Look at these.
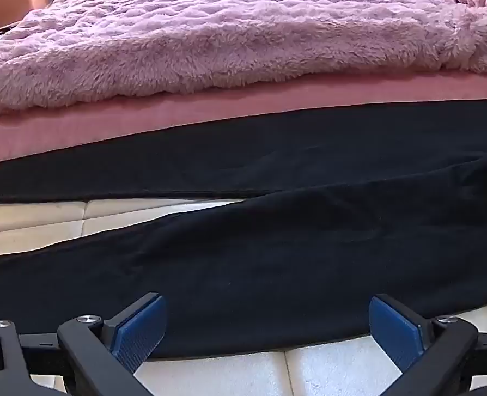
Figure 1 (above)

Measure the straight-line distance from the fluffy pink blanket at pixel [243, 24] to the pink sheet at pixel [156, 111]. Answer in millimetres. 191 mm
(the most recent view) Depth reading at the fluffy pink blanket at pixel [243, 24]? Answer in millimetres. 592 mm
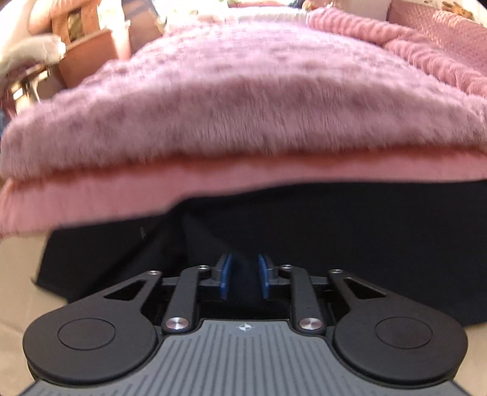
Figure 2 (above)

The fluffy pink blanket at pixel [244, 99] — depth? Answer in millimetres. 248 mm
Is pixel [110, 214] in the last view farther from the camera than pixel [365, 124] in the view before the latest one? No
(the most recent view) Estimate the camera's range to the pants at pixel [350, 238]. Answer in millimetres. 201 mm
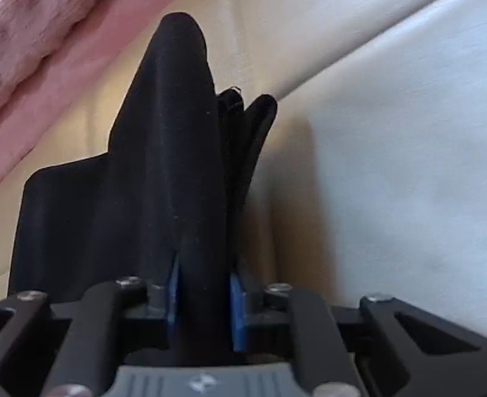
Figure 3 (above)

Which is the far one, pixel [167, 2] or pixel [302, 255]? Pixel [167, 2]
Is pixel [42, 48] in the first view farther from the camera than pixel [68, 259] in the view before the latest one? Yes
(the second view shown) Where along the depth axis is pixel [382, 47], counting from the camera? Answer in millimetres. 853 mm
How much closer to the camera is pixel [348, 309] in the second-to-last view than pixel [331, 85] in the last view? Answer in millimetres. 152 mm
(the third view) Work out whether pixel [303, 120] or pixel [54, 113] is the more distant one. Pixel [54, 113]
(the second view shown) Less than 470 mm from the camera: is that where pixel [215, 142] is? Yes
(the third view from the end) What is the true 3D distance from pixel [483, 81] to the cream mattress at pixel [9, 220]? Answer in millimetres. 794 mm
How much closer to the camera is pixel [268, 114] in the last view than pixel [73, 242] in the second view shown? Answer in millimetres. 52 mm
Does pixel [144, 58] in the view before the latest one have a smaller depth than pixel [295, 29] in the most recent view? No
